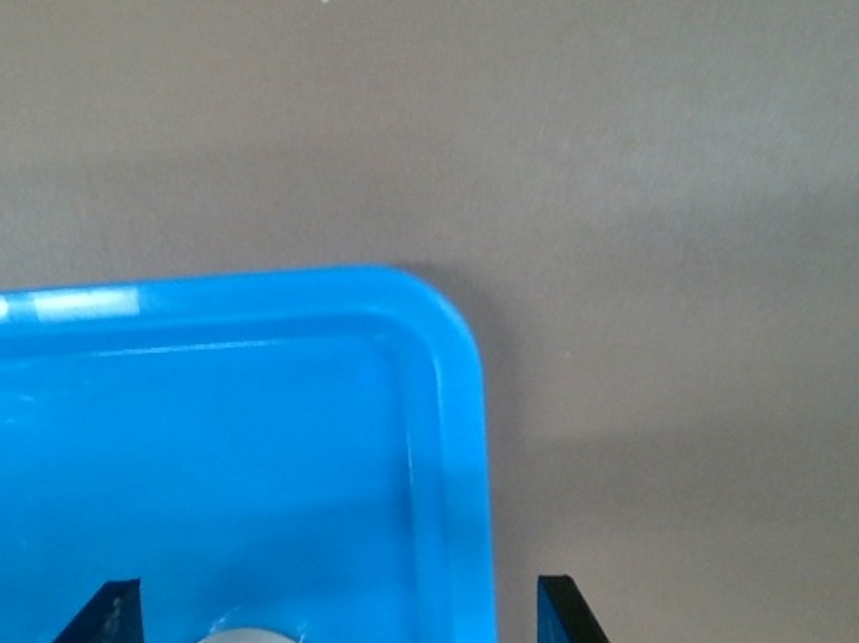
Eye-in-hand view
With the gripper as reference, the tray near (253, 445) sits to the left.
The tray near (253, 445) sits 0.24 metres from the camera.
